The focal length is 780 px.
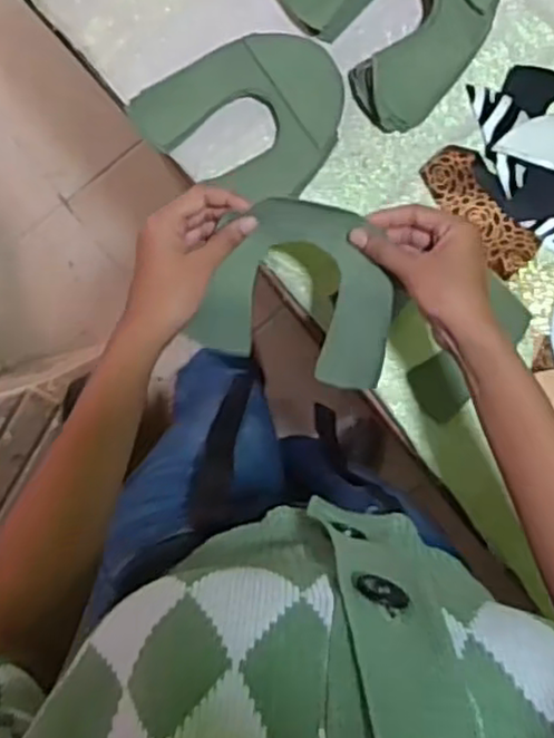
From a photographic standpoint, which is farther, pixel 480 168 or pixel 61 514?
pixel 480 168

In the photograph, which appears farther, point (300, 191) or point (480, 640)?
point (300, 191)

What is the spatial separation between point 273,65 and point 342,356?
267mm

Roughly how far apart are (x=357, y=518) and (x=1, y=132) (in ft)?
4.01

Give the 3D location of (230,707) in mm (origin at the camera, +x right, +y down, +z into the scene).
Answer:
(-15, 108, 264)

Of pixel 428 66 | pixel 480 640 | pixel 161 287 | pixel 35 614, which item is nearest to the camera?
pixel 480 640

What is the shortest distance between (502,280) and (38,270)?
981 millimetres

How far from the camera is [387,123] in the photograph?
2.112ft

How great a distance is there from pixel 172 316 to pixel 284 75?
26.1cm

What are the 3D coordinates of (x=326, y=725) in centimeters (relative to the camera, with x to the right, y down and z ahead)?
(1.6, 11.4, 26.5)

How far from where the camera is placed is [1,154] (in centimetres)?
140.8

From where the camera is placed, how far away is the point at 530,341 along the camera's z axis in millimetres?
660

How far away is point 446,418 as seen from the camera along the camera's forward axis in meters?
0.67

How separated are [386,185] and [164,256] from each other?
0.773ft

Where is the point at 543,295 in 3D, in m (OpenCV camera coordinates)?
(0.229, -0.063, 0.658)

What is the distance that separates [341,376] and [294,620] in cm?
29.2

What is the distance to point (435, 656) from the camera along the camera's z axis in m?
0.30

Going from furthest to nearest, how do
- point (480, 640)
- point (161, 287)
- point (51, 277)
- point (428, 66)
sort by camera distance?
1. point (51, 277)
2. point (428, 66)
3. point (161, 287)
4. point (480, 640)

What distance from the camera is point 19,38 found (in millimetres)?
1376

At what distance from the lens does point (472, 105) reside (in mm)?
661

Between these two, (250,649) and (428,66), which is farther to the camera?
(428,66)

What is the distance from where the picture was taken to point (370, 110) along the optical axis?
2.114 feet

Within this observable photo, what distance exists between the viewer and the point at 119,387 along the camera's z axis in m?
0.51
